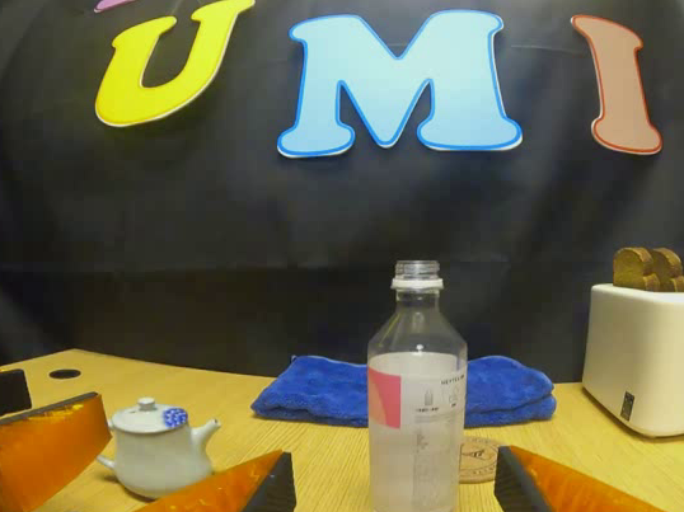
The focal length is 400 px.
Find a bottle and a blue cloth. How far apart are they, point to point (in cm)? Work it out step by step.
Bottle: at (415, 350), depth ≈ 20.9 cm
Blue cloth: at (318, 390), depth ≈ 45.5 cm
Difference in the image plane ≈ 14.3 cm
Depth difference = 45.5 − 20.9 = 24.6 cm
Distance = √(difference in the image plane² + depth difference²) = √(14.3² + 24.6²) = 28.5 cm
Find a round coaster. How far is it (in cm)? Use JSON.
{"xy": [476, 464], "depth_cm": 31.4}
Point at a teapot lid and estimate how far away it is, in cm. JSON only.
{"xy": [149, 416], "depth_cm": 23.6}
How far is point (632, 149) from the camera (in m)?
0.526
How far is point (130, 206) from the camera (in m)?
0.570
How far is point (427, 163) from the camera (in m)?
0.541
